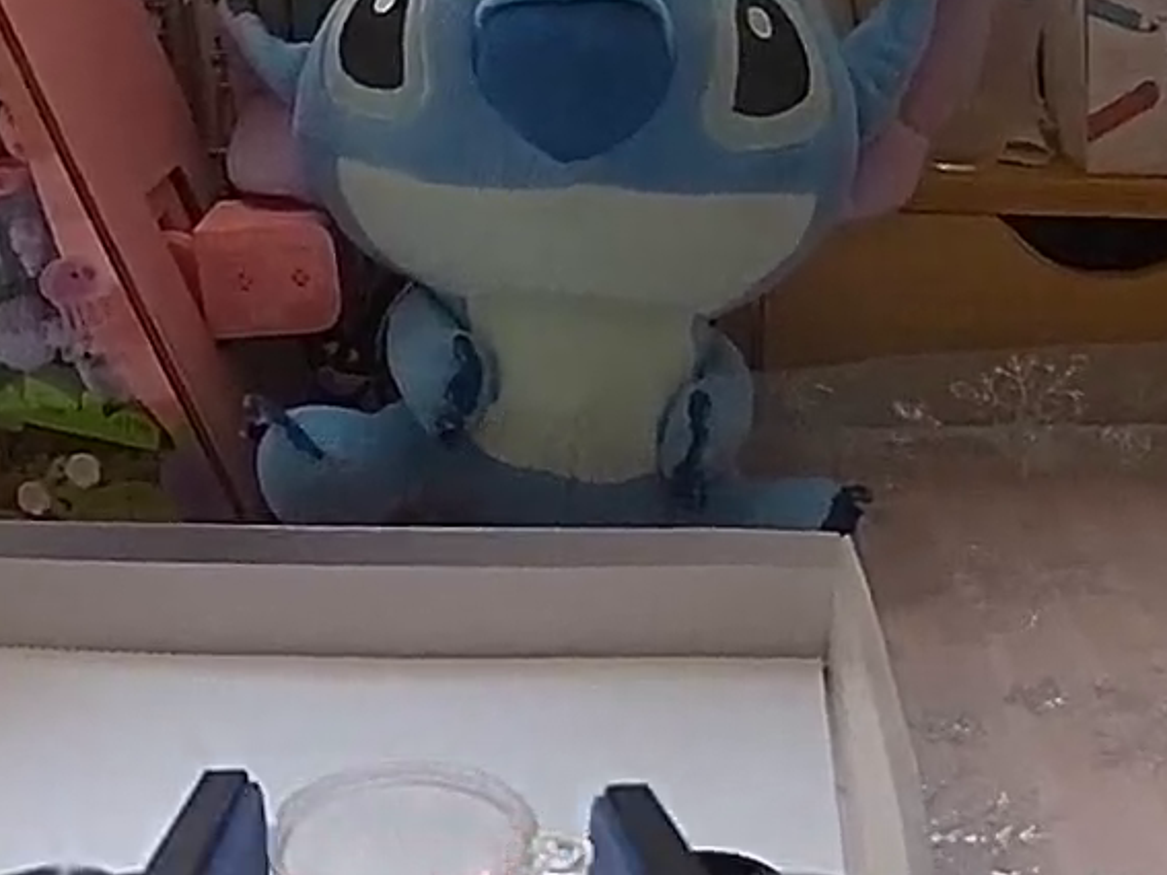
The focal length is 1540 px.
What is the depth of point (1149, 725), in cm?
31.9
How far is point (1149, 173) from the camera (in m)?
0.457
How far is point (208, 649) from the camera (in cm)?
37.6
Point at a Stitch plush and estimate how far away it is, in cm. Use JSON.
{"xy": [573, 95], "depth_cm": 35.8}
